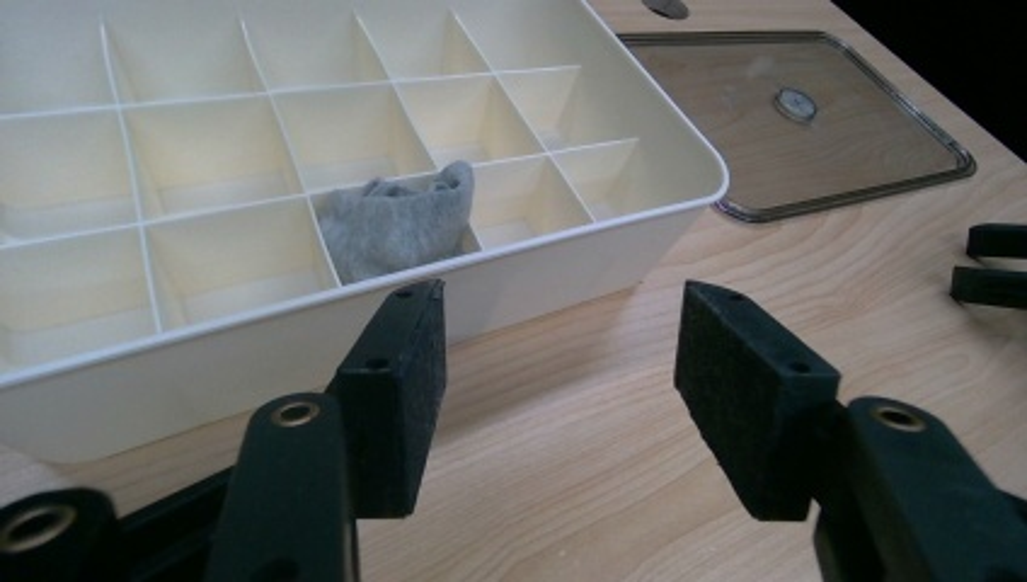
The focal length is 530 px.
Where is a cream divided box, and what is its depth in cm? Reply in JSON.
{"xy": [197, 112], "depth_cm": 22.5}
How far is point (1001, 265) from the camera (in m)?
0.380
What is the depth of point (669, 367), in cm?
26.5
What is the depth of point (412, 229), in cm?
20.5
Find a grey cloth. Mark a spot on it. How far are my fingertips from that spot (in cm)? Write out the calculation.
Where the fingertips would meet: pixel (558, 326), depth ≈ 11.4 cm
Grey cloth: pixel (393, 226), depth ≈ 20.2 cm
Ahead = object depth - fingertip depth = 20.2 - 11.4 = 8.8 cm
Right of the fingertips ≈ -5.6 cm
Down from the fingertips ≈ -3.2 cm
Total distance = √(ahead² + right² + down²) = √(8.8² + (-5.6)² + (-3.2)²) = 10.9 cm
